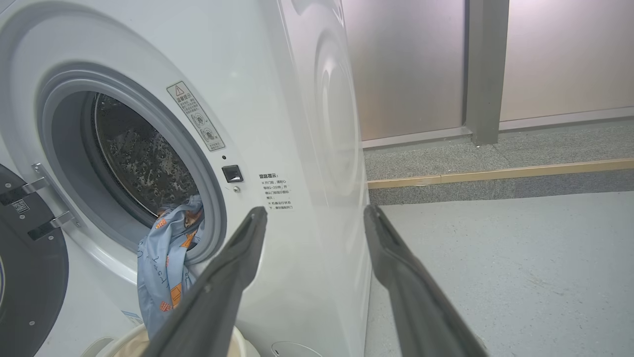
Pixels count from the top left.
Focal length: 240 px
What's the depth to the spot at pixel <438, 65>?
Approximately 106.6 centimeters.
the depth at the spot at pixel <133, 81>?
It's roughly 28.3 centimeters from the lens.
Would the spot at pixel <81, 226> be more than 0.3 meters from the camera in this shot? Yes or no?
yes
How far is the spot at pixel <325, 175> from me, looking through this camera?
33.6 centimeters from the camera.
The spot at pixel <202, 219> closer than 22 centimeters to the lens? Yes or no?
no
